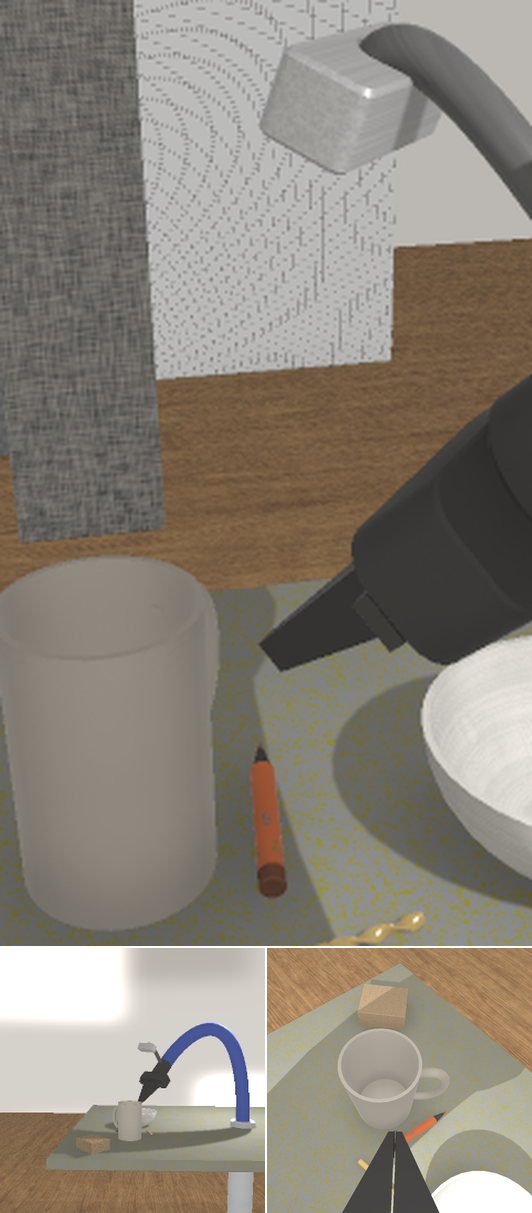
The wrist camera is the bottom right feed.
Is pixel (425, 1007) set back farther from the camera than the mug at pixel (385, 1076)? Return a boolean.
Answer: True
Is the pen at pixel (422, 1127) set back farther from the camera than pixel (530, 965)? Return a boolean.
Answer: False
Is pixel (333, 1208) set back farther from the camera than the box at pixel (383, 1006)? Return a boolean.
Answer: False
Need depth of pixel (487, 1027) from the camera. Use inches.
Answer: Around 53.3in.
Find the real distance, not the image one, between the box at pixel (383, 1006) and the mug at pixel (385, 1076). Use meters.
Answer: Around 0.112m.
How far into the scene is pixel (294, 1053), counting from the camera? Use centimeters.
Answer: Around 31.5cm.
